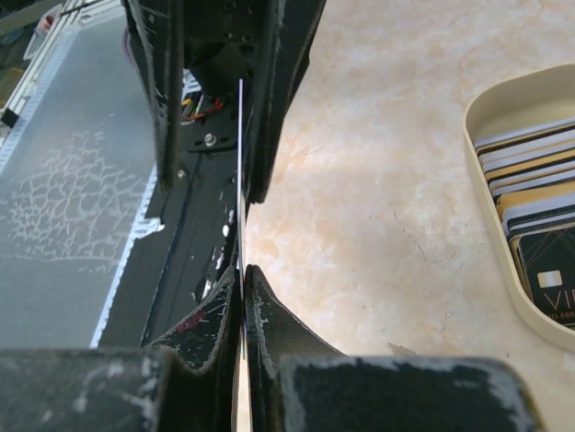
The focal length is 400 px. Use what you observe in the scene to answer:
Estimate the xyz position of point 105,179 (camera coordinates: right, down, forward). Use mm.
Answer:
(-237, -48, 499)

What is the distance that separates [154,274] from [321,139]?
0.215 m

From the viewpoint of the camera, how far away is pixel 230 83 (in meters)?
0.459

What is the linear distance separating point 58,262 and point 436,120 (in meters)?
0.439

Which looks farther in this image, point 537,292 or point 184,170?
point 184,170

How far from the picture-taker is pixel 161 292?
14.90 inches

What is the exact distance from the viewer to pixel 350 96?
414 millimetres

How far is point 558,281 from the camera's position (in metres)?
0.236

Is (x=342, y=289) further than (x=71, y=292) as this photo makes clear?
No

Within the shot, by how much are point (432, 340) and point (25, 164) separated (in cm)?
63.2

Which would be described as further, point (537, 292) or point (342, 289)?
point (342, 289)

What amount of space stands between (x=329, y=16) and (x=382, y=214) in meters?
0.289

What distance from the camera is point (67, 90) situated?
2.192ft

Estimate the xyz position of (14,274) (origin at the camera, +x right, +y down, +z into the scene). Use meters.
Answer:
(-0.348, 0.075, 0.475)

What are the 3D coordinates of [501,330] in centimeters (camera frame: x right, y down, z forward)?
(13.7, 7.4, 26.6)

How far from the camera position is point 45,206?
521mm

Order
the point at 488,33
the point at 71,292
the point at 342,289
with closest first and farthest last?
the point at 342,289 < the point at 488,33 < the point at 71,292

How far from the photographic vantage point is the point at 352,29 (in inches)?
18.22

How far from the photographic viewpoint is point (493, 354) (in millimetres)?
261

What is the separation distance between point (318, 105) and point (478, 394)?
1.359 ft

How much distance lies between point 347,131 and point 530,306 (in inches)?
8.88

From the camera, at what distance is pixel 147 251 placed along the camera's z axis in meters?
0.408

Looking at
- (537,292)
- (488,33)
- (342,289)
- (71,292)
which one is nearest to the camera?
(537,292)
